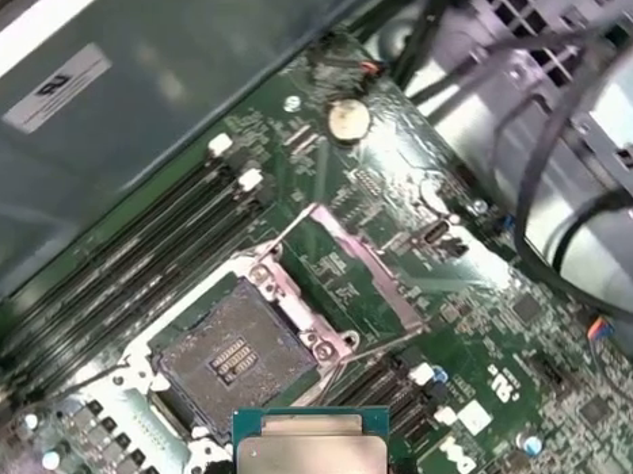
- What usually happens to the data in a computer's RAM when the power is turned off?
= It is lost.
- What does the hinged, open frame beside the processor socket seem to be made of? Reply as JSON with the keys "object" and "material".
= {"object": "hinged open frame", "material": "metal"}
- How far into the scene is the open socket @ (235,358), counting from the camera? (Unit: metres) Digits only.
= 0.245
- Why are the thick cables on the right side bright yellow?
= The thick cables on the right aren't yellow; they're black or very dark.
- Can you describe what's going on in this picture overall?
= This is a view into a computer case, with a green motherboard set at an angle. The processor socket is empty with its metal frame swung open, and a processor chip is at the bottom edge of the view. There are memory slots on the board, and dark cables run along the right side.
